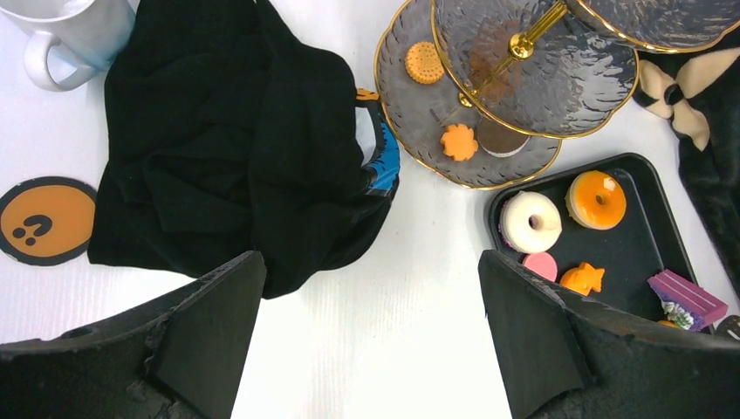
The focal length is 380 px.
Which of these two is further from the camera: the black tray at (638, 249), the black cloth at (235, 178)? the black tray
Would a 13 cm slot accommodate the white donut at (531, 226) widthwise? yes
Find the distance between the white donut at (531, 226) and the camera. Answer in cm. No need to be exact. 43 cm
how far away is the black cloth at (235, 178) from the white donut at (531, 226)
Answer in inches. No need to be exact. 13 in
